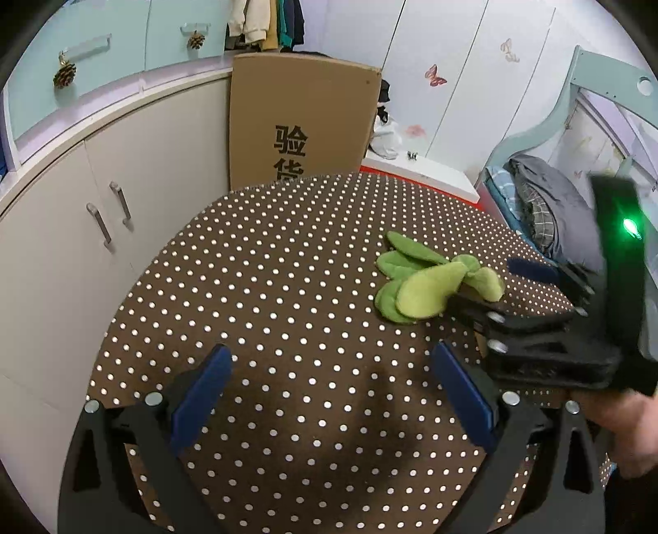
The green leaves at (415, 287) further away than the tall cardboard box at (304, 119)? Format: JSON
Answer: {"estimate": false}
So how far away from us is pixel (187, 261) in this picture? Report lengths in inches. Format: JSON
Answer: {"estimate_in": 6.8}
Looking at this photo, what's the depth of pixel (234, 448)? Report lengths in inches. Format: JSON
Answer: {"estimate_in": 4.1}
Length of the straight line joining pixel (339, 248) and the tall cardboard box at (304, 119)? Report lengths in inches. Format: JSON
Answer: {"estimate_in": 24.4}
which is nearer, pixel (439, 468) or pixel (387, 196)
Format: JSON
Answer: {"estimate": "pixel (439, 468)"}
